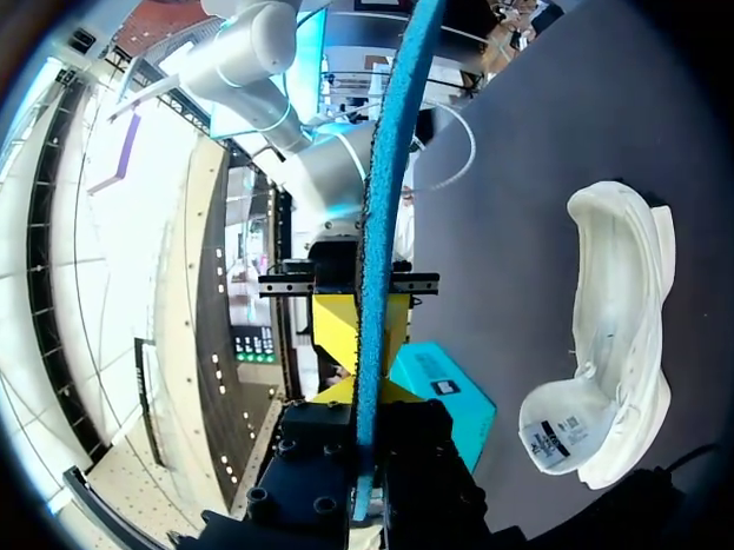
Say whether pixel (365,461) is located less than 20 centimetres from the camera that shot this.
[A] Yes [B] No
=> A
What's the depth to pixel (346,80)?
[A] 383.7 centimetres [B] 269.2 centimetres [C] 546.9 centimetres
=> B
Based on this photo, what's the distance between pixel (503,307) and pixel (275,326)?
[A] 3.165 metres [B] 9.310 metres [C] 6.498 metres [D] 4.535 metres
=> C
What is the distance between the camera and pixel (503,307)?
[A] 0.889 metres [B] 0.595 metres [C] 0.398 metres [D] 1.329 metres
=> C
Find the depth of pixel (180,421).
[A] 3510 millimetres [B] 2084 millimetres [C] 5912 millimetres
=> A
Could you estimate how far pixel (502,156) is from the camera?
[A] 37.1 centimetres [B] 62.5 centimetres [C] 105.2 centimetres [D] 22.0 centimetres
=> A
